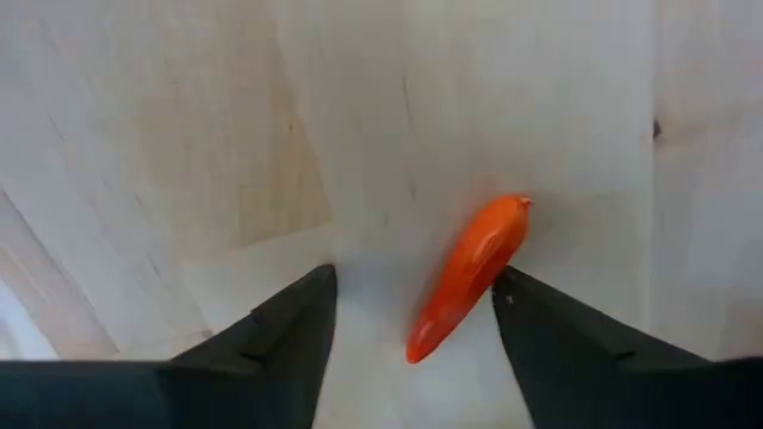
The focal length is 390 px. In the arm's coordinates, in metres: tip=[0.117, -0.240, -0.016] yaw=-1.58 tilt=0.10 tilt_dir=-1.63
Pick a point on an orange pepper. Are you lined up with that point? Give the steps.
Orange pepper: pixel (469, 274)
Going straight down, the gripper lands at: (419, 285)
Offset right in the picture ≈ 0.011 m
Offset up in the picture ≈ 0.008 m
Picture right, in the arm's axes = (cos(yaw), sin(yaw)) = (cos(-1.58), sin(-1.58)) = (-0.009, -1.000)
Picture up, in the arm's axes = (-sin(yaw), cos(yaw)) = (1.000, -0.009)
Move = offset right × picture right + offset up × picture up = 0.011 × (-0.009, -1.000) + 0.008 × (1.000, -0.009) = (0.008, -0.011) m
Target = tip + move = (0.117, -0.240) + (0.008, -0.011) = (0.125, -0.251) m
Distance to move = √(0.008² + (-0.011)²) = 0.014 m
Lined up (within 0.02 m)? 0.014 < 0.02, so yes
